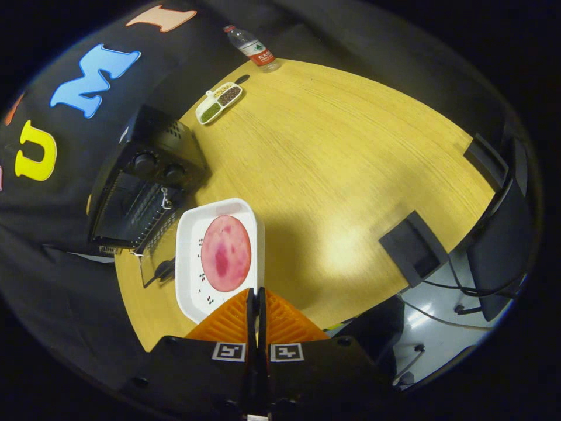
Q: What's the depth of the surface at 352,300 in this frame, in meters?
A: About 0.180 meters.
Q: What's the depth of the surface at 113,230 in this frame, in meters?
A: About 0.352 meters.
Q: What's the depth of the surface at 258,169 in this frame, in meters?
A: About 0.308 meters.
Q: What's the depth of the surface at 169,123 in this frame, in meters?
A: About 0.340 meters.
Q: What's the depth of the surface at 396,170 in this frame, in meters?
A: About 0.197 meters.
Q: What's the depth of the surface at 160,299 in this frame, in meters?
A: About 0.350 meters.
